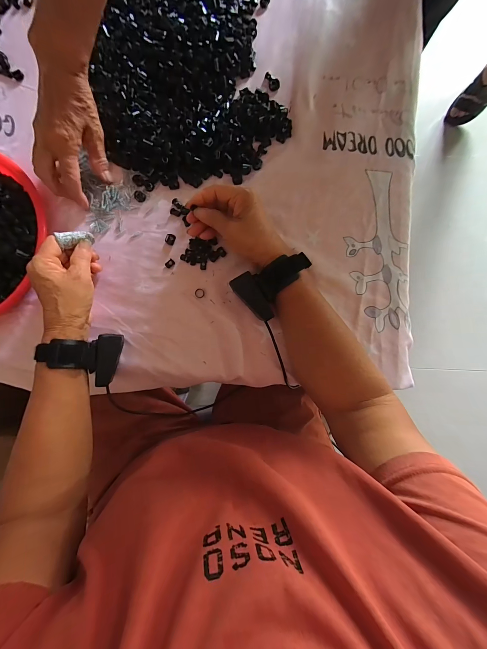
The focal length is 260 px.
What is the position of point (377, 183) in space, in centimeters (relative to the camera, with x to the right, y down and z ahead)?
(19.5, -20.7, 37.6)

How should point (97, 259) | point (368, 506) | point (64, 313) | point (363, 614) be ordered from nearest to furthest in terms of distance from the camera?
point (363, 614) → point (368, 506) → point (64, 313) → point (97, 259)

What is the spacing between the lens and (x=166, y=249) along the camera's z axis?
0.38m

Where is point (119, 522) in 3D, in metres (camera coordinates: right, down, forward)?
(-0.115, 0.183, 0.239)

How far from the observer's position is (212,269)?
0.38 meters

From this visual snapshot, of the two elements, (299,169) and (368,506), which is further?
(299,169)

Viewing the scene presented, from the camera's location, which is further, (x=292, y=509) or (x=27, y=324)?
(x=27, y=324)

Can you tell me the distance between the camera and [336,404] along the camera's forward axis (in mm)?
307

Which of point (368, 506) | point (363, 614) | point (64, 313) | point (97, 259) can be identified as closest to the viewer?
point (363, 614)

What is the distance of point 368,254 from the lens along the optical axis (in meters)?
0.38

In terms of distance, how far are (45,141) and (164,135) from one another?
149mm

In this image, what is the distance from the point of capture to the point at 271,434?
348 millimetres

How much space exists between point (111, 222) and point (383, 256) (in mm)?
403

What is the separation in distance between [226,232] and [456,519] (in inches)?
13.27

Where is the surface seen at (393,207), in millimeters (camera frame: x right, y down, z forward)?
(218, -170, 374)

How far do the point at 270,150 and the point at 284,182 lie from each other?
0.05 meters

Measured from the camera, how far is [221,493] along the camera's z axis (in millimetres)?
260

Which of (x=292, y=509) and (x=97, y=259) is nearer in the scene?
(x=292, y=509)

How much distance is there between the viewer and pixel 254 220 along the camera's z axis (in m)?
0.31

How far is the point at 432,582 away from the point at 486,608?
1.02 inches

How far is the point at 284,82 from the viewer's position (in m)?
0.39

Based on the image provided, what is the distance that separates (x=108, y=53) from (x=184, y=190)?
22.3cm

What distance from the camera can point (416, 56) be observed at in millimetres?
387
